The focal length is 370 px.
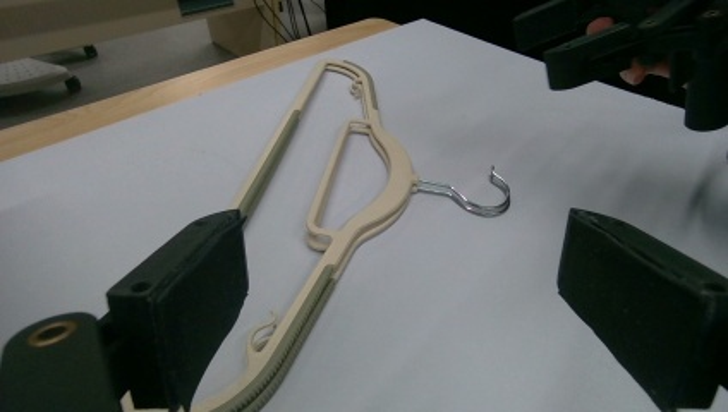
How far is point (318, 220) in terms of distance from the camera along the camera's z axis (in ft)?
0.914

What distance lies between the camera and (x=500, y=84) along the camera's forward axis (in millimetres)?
453

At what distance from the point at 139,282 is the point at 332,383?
6.19 inches

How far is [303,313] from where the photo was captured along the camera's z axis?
0.217m

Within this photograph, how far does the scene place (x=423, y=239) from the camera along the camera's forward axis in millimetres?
272

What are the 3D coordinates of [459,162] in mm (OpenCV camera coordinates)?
(86, -40, 341)

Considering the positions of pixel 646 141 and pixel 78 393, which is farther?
pixel 646 141

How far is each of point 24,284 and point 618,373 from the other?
1.170ft

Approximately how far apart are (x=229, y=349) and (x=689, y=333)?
203 millimetres

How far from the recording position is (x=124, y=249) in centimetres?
25.1

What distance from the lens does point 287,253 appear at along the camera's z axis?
256mm

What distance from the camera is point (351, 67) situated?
44.8cm

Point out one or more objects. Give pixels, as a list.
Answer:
- hanger [284, 342]

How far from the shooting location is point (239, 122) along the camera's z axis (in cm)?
36.8

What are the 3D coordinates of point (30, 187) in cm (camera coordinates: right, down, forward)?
(-26.1, -1.4, 28.8)

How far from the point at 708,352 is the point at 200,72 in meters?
0.537

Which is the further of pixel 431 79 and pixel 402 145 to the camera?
pixel 431 79
